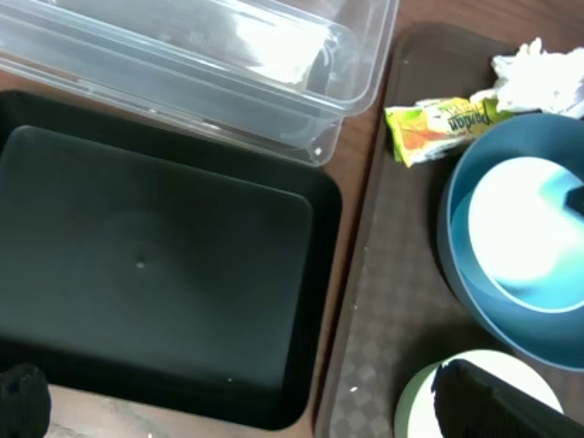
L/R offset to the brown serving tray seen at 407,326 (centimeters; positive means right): 13.3
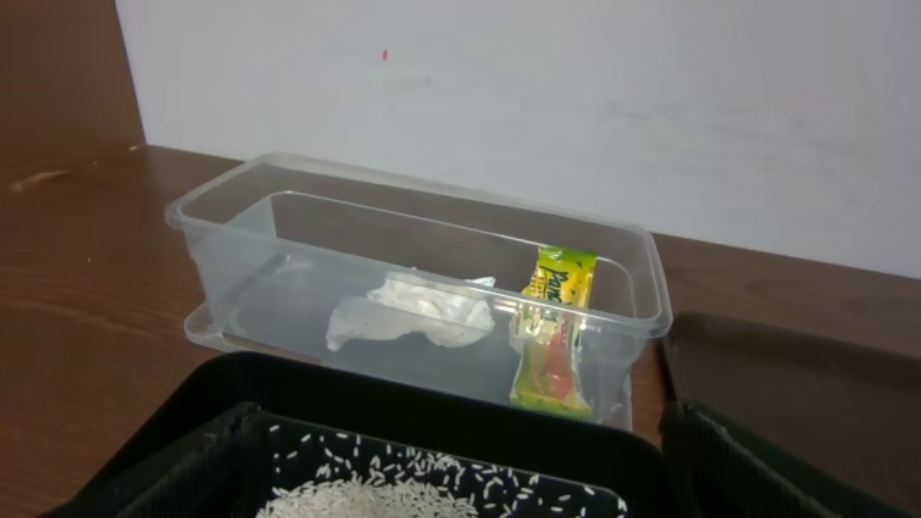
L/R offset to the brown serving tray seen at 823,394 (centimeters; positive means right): 28.7
